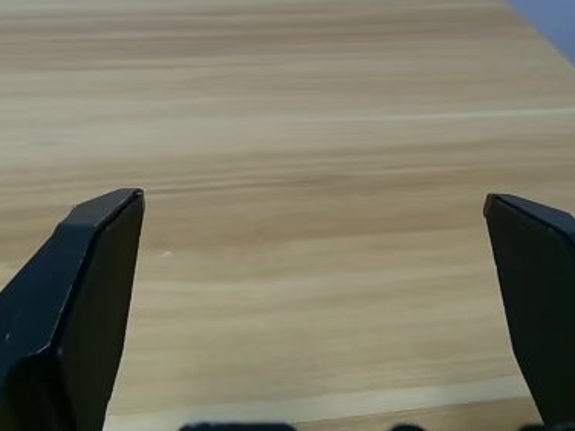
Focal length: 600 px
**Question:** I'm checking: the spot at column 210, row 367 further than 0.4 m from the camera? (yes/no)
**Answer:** No

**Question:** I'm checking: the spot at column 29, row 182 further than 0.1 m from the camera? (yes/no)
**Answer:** Yes

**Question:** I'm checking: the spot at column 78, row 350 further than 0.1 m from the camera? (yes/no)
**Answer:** No

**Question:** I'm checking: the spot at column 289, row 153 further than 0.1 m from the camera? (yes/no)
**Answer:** Yes

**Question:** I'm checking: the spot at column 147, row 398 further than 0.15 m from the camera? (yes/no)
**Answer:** Yes

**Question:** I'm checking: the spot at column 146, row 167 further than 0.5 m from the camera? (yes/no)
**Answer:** No

